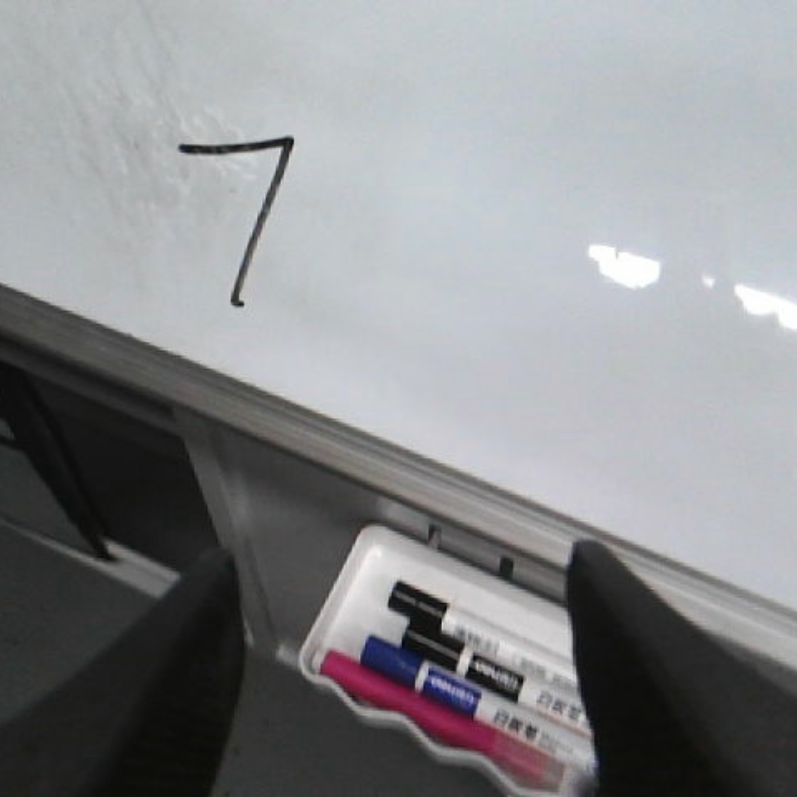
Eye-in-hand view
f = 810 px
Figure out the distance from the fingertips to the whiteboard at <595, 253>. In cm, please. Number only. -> 17.4
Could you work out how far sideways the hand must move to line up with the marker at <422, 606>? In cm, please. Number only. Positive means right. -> +1.0
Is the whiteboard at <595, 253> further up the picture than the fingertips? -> yes
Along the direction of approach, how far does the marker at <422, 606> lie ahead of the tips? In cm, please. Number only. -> 25.7
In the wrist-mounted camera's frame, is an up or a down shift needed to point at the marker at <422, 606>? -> down
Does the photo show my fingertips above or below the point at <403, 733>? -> above
